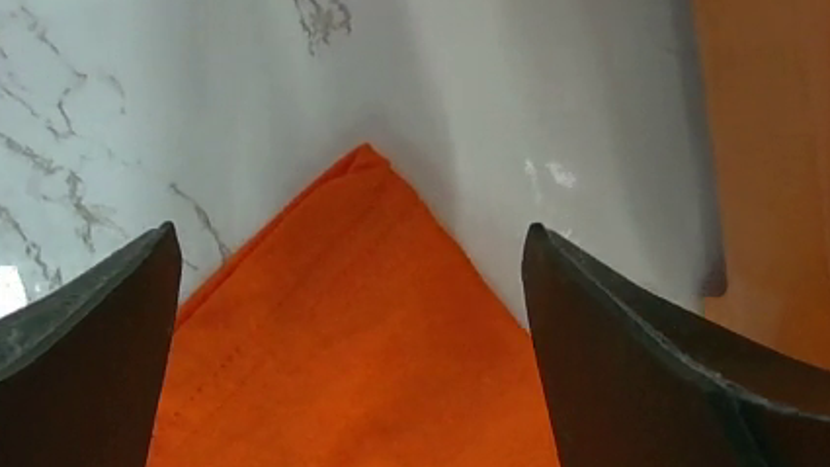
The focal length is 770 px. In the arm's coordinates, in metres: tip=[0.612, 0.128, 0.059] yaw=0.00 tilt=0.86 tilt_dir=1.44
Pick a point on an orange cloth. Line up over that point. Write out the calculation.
Orange cloth: at (354, 454)
Where the gripper would land: (327, 228)
Error right in the picture ≈ 0.007 m
Error up in the picture ≈ -0.056 m
Picture right, in the arm's axes = (cos(yaw), sin(yaw)) = (cos(0.00), sin(0.00)) = (1.000, 0.000)
Picture up, in the arm's axes = (-sin(yaw), cos(yaw)) = (0.000, 1.000)
Move = error right × picture right + error up × picture up = 0.007 × (1.000, 0.000) + (-0.056) × (0.000, 1.000) = (0.007, -0.056) m
New position = tip + move = (0.612, 0.128) + (0.007, -0.056) = (0.619, 0.072) m
Length of the move = √(0.007² + (-0.056)²) = 0.056 m
Lined up before the move (within 0.02 m)? 0.056 ≥ 0.02, so no
